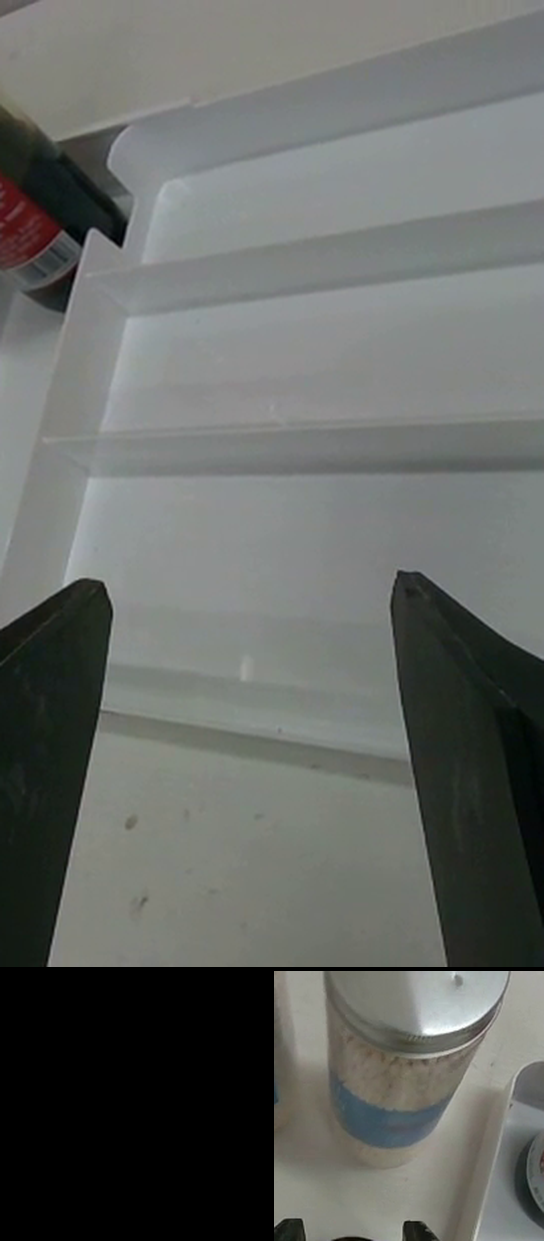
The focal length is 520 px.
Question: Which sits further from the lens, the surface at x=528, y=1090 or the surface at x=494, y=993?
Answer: The surface at x=528, y=1090.

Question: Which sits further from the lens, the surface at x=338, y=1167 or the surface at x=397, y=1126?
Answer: The surface at x=338, y=1167.

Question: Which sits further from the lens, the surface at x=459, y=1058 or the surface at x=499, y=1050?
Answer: The surface at x=499, y=1050.

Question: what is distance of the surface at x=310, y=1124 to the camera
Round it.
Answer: 29 cm.

